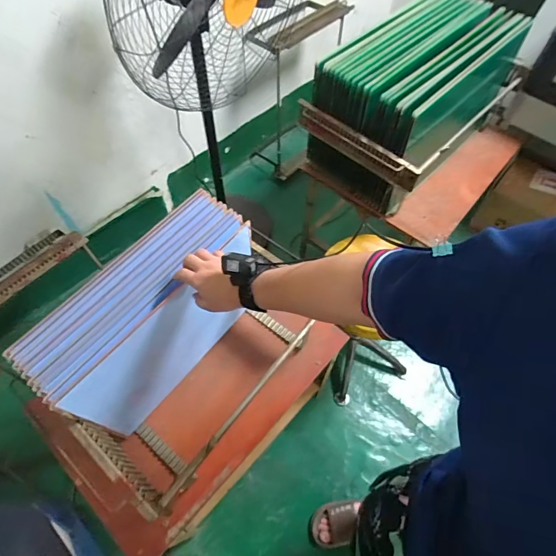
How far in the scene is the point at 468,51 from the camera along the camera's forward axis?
0.975 m

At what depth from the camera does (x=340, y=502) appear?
46.91 inches

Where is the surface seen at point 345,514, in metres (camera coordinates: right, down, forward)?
(0.207, 0.727, 1.138)

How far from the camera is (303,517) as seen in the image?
1.214 metres

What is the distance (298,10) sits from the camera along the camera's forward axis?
5.094 ft

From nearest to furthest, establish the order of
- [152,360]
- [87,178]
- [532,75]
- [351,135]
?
[152,360] < [351,135] < [532,75] < [87,178]

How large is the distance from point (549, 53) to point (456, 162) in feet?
1.219

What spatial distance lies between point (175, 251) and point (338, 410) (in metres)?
0.949

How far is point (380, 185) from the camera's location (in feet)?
3.860

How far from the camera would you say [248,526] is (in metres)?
1.181

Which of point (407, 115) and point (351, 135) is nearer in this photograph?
point (407, 115)

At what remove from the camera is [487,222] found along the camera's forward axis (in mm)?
1624

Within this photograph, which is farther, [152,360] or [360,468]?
[360,468]

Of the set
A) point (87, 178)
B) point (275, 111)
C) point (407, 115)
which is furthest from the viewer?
point (275, 111)

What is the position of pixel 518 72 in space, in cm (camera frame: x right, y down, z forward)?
(74.8, -64.2, 116.1)

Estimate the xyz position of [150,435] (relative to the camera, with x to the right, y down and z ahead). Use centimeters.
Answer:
(-28.6, 35.1, 82.4)

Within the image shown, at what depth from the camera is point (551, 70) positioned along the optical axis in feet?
3.656

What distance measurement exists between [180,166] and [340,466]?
4.410ft

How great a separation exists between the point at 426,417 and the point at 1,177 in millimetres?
1626

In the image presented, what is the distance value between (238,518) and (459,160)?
1391mm

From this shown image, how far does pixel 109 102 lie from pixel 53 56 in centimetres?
20.5

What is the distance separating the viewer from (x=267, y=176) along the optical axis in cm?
198.9

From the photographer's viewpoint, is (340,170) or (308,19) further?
(308,19)
